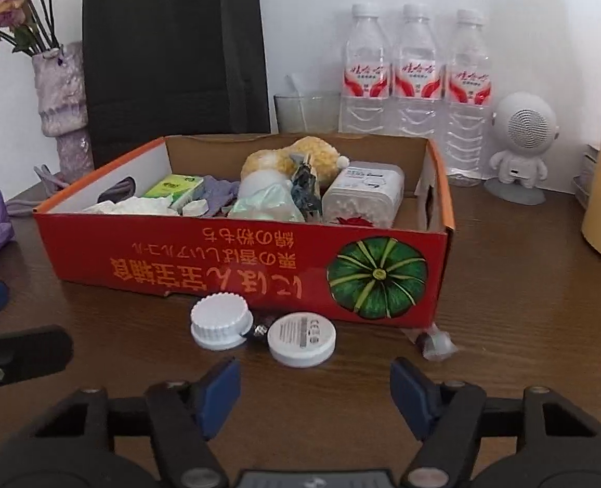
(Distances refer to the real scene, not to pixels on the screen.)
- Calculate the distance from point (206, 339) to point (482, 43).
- approximately 430 millimetres
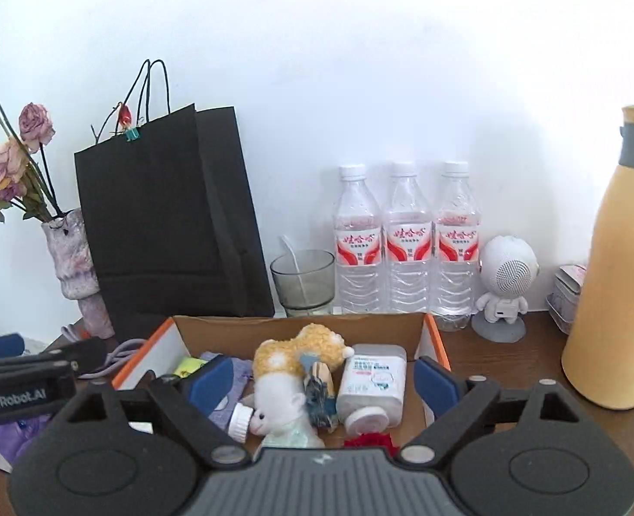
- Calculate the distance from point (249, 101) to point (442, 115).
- approximately 250 millimetres
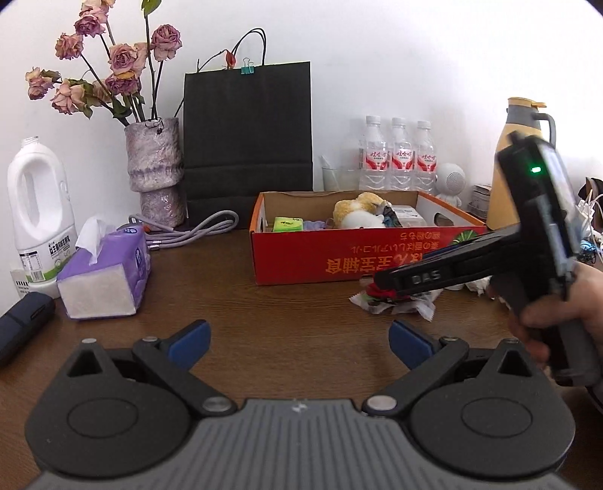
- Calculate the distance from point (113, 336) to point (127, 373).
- approximately 223 millimetres
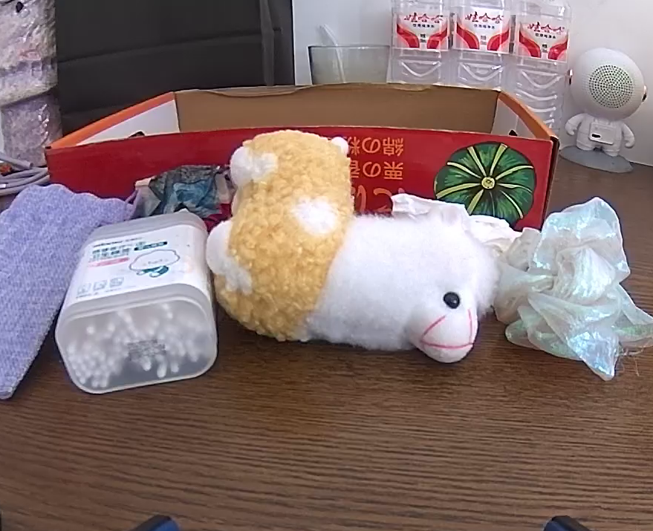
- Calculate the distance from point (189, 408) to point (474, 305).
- approximately 116 millimetres
